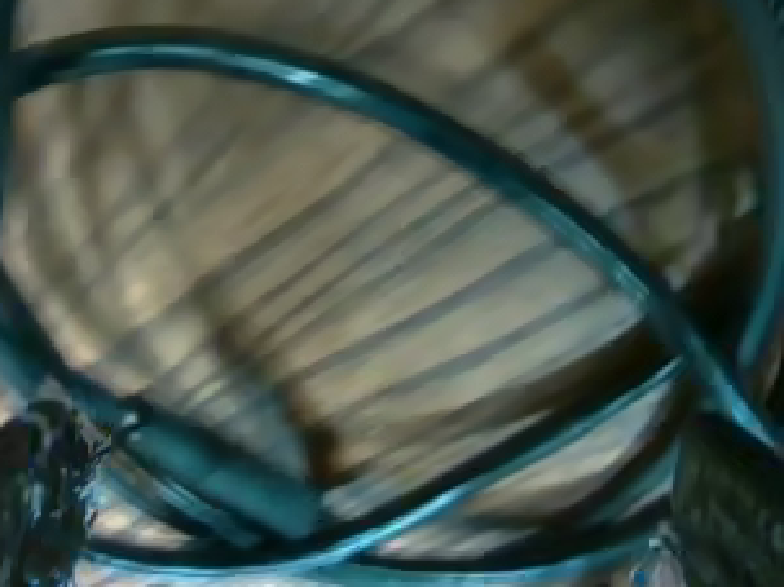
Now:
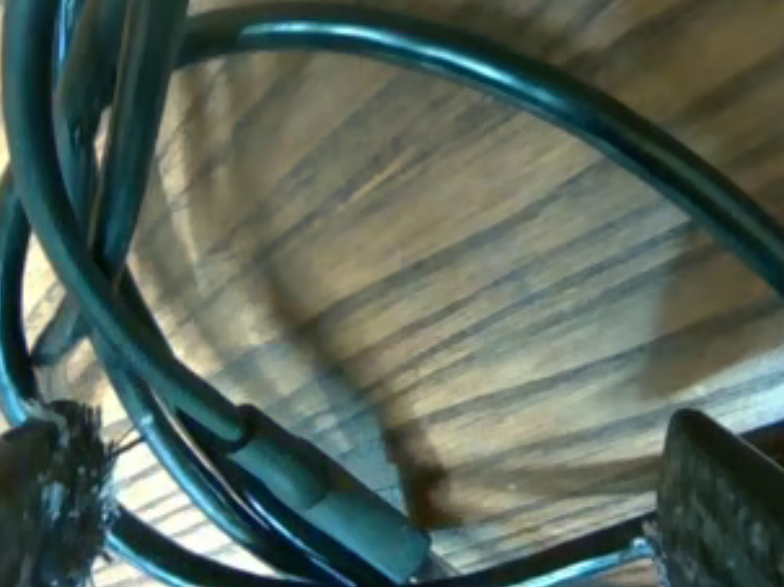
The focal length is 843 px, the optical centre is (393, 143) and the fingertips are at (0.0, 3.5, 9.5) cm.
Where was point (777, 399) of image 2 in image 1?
[577, 325]
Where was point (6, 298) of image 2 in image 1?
out of view
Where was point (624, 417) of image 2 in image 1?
[456, 356]
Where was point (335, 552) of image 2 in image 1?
[239, 514]
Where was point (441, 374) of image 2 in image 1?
[303, 334]
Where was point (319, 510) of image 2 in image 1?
[216, 478]
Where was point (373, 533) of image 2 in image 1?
[267, 492]
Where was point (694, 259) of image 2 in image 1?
[489, 210]
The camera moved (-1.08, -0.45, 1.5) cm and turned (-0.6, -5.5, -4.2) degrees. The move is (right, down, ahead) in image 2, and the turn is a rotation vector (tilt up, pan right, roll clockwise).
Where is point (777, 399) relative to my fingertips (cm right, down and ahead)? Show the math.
In image 1: (577, 325)
Lens distortion: small
Without the rotation = (577, 325) rotated by (0.6, 5.5, 4.2) degrees = (649, 337)
Disparity in x = 649 - 777 = -128 px
Pixels from centre = 649 - 393 = 256 px
Depth = (focal length * move right - pixels from centre * move ahead) / disparity = (843 * (-1.08) - 256 * 1.5) / (-128) = (-910.44 - 384) / (-128) = -1294.44 / (-128) = 10.1 cm
Right of the camera = (x - centre x) * depth / focal length = (777 - 393) * 10.1 / 843 = 4.6 cm
Down from the camera = (y - centre y) * depth / focal length = (399 - 143) * 10.1 / 843 = 3.1 cm
From the fingertips = (right, down, depth) - fingertips = (4.6, 3.1, 10.1) - (0.0, 3.5, 9.5) = (4.6, -0.4, 0.6) cm
Is that point where the fingertips would close? maybe
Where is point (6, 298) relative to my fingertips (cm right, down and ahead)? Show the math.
In image 1: out of view, so can't triangulate
Estimated depth ~ 11.9 cm
Right of the camera = (x - centre x) * depth / focal length = (6 - 393) * 11.9 / 843 = -5.5 cm
Down from the camera = (y - centre y) * depth / focal length = (298 - 143) * 11.9 / 843 = 2.2 cm
From the fingertips = (right, down, depth) - fingertips = (-5.5, 2.2, 11.9) - (0.0, 3.5, 9.5) = (-5.5, -1.3, 2.4) cm
Is that point where the fingertips would close? no
